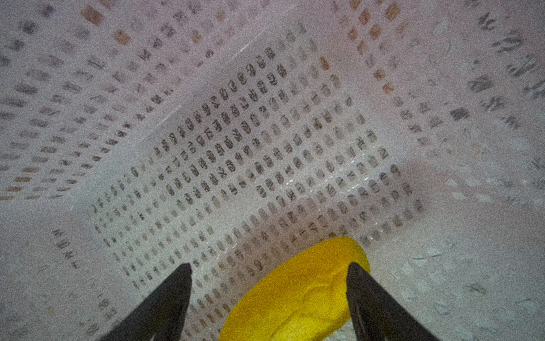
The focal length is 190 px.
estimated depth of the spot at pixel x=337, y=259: 0.121 m
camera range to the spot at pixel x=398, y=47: 0.105 m
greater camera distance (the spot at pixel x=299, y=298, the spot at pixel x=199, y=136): the spot at pixel x=199, y=136
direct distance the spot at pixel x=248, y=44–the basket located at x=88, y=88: 0.111 m
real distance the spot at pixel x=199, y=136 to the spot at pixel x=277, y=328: 0.145 m
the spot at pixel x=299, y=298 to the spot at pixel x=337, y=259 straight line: 0.033 m
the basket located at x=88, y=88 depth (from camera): 0.117 m
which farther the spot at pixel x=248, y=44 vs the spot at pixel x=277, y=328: the spot at pixel x=248, y=44
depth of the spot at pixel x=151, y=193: 0.179 m
